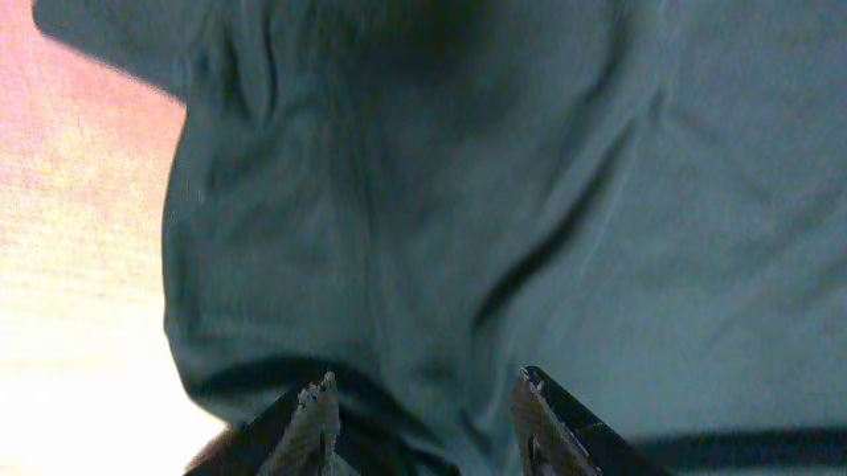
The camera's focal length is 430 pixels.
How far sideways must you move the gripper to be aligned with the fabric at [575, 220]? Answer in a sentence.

That's 2.9 inches right.

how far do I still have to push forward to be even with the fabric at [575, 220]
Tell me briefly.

Around 4.9 inches forward.

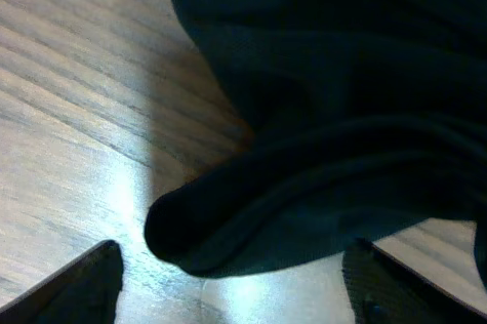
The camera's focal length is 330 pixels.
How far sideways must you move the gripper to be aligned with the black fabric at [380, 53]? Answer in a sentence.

That's 1.7 inches right.

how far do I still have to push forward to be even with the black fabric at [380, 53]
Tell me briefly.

Around 1.1 inches forward.

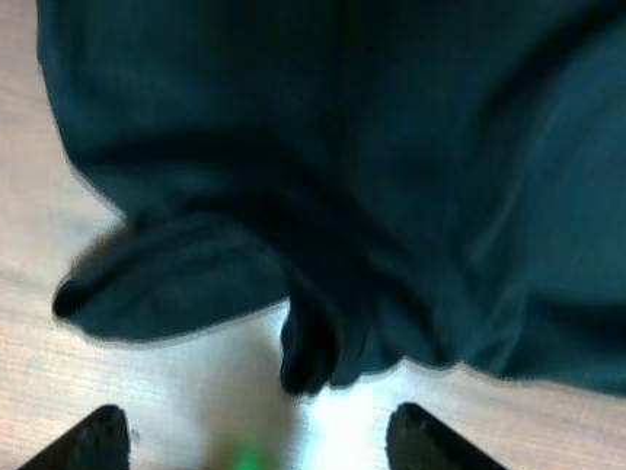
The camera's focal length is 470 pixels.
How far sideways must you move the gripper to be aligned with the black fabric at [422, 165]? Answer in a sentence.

That's 2.2 inches right.

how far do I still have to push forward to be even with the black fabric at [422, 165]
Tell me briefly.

Around 3.6 inches forward.

